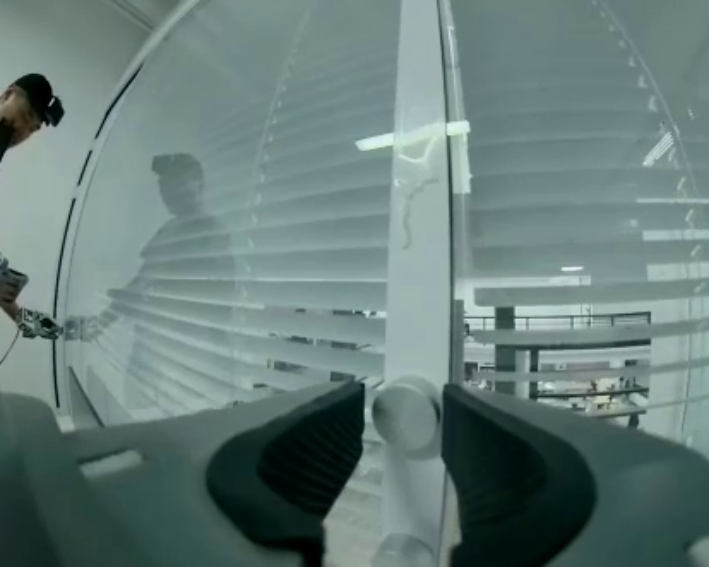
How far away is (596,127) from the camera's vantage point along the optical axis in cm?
9.9

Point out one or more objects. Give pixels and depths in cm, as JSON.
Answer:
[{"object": "knob", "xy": [406, 422], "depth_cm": 11.8}]

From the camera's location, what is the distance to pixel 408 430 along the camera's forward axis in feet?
0.384

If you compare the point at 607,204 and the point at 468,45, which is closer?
the point at 607,204

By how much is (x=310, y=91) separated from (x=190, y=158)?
204mm

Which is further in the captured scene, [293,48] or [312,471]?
[293,48]

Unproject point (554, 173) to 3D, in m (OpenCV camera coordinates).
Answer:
(0.115, -0.063, 0.114)

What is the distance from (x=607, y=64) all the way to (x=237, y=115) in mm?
373

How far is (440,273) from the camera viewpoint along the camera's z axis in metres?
0.129

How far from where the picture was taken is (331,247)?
18.4 cm

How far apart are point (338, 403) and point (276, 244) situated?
5.94 inches

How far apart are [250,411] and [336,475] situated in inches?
1.66

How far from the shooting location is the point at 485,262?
0.132m

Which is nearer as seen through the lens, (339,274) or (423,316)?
(423,316)

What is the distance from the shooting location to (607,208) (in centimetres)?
10.0

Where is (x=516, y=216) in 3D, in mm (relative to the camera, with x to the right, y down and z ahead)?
(91, -37, 125)

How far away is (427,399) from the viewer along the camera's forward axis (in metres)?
0.114

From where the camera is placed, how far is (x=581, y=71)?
0.099 metres
